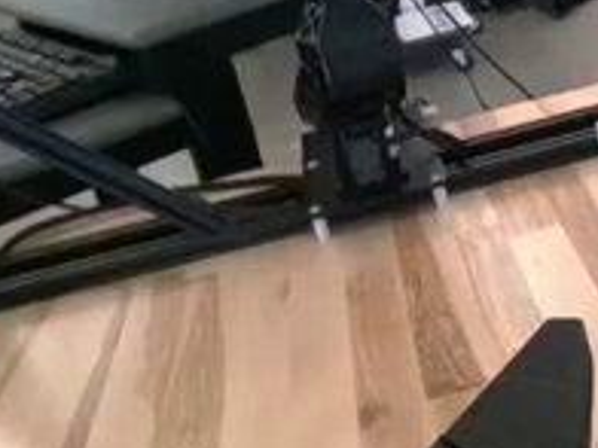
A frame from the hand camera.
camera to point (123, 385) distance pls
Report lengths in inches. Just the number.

29.2

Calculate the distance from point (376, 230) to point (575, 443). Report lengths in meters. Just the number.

0.780

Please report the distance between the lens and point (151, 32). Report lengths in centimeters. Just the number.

112.3

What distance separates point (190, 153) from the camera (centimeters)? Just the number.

116.0

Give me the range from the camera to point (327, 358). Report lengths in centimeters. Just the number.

69.6

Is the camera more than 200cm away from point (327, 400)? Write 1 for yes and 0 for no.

0

